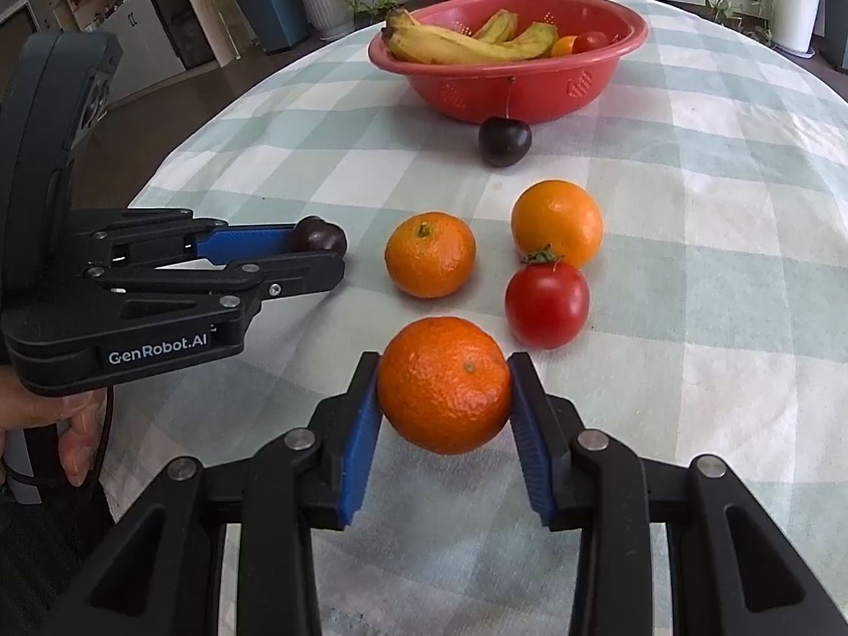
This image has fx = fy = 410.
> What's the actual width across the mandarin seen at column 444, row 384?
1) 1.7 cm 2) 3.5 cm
2) 3.5 cm
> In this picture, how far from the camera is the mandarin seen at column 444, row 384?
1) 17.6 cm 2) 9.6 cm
2) 9.6 cm
